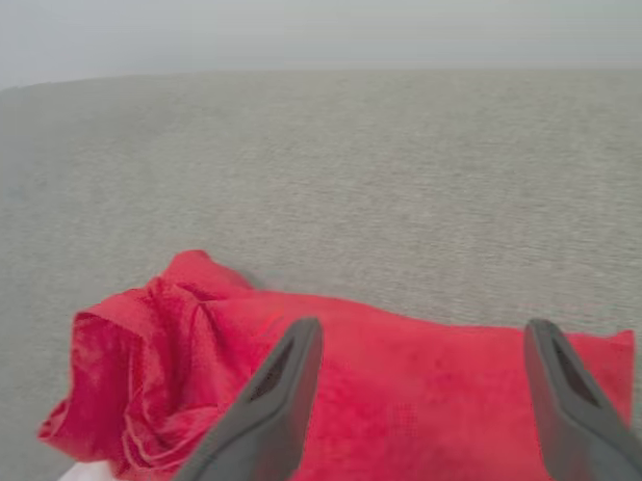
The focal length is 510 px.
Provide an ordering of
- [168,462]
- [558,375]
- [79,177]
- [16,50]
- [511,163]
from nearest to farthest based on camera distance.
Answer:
1. [558,375]
2. [168,462]
3. [511,163]
4. [79,177]
5. [16,50]

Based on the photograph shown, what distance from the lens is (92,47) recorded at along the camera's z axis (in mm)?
791

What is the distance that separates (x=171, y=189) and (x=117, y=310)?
0.16 meters

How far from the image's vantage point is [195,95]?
0.47m

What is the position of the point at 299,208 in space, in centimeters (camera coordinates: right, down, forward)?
(-1.2, -1.9, 30.5)

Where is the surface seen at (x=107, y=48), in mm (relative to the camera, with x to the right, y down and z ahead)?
(-296, -271, 781)

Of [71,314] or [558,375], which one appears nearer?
[558,375]

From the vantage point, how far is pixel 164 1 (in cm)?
67.2

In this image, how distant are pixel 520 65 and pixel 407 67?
131mm

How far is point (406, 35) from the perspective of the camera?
0.56m

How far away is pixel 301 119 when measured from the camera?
0.38 m

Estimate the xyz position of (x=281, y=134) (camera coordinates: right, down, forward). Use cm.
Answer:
(-2.6, -7.4, 36.7)

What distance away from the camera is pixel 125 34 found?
74.4 cm

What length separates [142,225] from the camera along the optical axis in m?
0.34

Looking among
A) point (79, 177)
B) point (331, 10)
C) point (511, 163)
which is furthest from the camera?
point (331, 10)

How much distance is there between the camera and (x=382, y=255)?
258mm

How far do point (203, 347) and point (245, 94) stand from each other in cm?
28.4

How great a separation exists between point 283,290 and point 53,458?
12.8cm

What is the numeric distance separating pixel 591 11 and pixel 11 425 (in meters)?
0.54

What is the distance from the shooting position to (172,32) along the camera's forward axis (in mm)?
708

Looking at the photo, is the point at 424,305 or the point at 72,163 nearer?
the point at 424,305

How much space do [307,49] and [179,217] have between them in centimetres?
37.7
